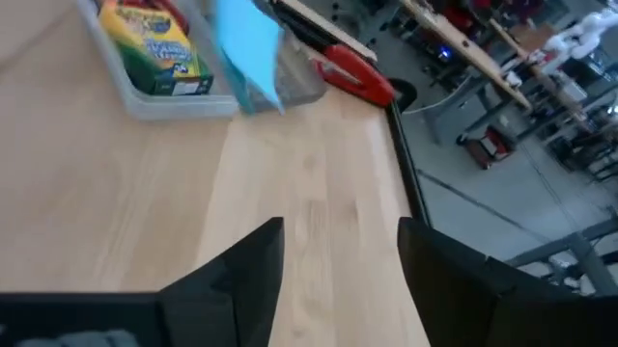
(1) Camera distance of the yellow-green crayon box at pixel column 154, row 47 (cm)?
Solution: Around 30.5cm
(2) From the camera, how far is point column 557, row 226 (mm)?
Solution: Around 3649mm
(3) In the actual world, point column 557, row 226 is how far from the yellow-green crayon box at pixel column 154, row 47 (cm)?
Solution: Around 460.6cm
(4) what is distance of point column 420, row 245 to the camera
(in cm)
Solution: Around 8.8cm
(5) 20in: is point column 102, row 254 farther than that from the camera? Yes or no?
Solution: No
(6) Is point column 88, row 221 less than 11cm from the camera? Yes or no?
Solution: No
